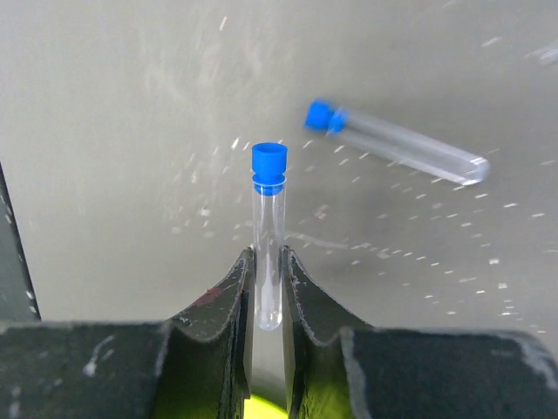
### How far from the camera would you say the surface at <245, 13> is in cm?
15.5

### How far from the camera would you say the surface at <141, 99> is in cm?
17.1

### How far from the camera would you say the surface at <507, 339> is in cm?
3.3

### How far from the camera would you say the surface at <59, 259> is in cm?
20.3

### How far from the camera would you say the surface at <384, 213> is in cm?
17.7

